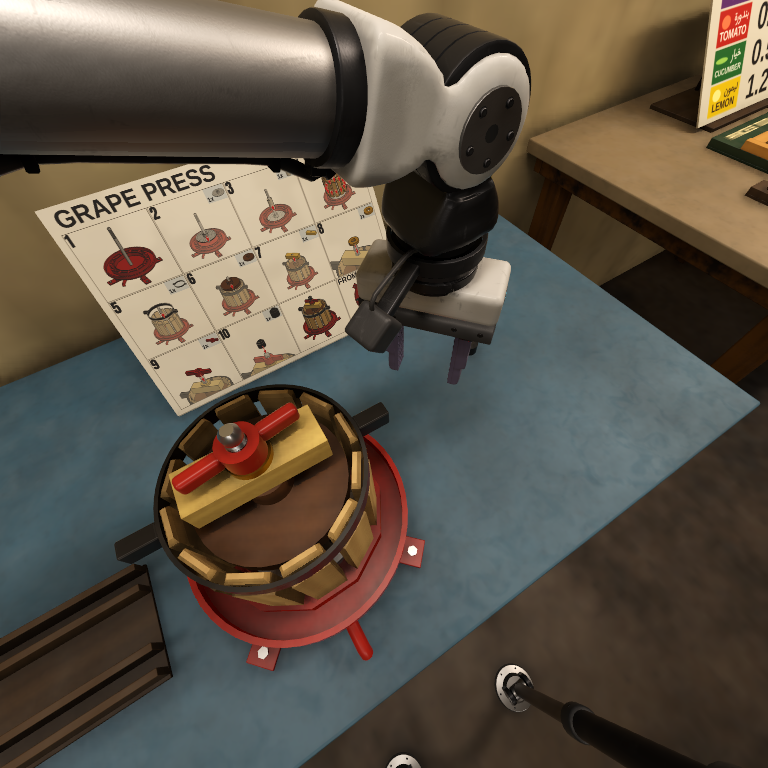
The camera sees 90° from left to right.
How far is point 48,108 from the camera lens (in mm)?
108

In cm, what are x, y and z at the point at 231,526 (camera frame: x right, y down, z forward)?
(-13.1, 12.3, 32.8)

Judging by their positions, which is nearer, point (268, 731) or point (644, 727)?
point (268, 731)

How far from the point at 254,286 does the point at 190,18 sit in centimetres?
47.2

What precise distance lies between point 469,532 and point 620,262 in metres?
1.723

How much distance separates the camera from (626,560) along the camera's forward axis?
1.137 metres

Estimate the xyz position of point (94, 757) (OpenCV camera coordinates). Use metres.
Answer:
(-0.286, 0.369, 0.376)

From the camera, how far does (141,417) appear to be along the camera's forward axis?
23.27 inches

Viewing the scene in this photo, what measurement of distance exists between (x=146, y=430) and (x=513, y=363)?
582 mm

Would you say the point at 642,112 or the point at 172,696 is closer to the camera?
the point at 172,696

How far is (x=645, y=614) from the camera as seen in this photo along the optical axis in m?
1.060

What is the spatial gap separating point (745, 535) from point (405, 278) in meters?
1.518

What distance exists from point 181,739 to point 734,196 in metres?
1.161

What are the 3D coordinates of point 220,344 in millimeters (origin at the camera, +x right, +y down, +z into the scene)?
(-247, -60, 576)

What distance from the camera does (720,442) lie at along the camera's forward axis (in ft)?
4.360

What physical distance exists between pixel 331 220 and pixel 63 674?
0.648 metres

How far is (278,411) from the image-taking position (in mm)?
292

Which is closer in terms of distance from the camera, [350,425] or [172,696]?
[350,425]

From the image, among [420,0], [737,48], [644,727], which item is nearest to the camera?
[420,0]

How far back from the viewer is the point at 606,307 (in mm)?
679

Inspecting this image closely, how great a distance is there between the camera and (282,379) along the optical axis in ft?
2.035

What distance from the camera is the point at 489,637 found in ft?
3.429

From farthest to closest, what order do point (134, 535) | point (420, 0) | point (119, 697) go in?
point (420, 0) → point (119, 697) → point (134, 535)
